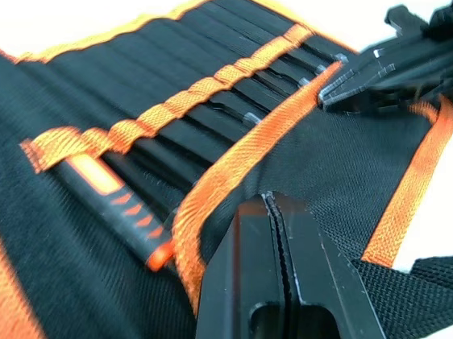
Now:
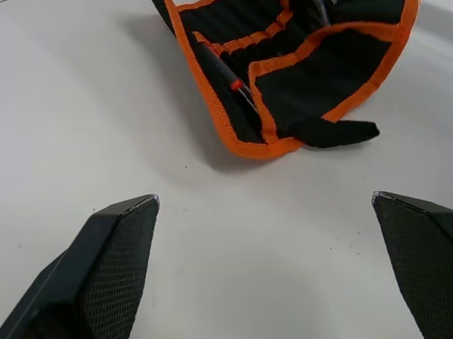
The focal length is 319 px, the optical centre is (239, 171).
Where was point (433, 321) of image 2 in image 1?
on the gripper
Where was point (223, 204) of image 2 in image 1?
out of view
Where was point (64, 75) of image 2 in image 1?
out of view
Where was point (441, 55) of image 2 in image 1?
out of view
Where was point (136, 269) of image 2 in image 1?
on the gripper
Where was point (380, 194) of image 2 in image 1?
on the gripper
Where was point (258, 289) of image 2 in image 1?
out of view
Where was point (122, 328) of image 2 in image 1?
on the gripper
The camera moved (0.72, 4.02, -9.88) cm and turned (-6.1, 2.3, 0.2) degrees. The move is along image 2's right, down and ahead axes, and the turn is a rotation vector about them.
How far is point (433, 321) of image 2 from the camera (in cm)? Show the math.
Same point in image 1: it moves with the camera, so can't triangulate
Depth by eye ≈ 7.2 cm
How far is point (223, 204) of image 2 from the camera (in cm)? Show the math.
Same point in image 1: out of view, so can't triangulate
Depth by eye ≈ 16.7 cm
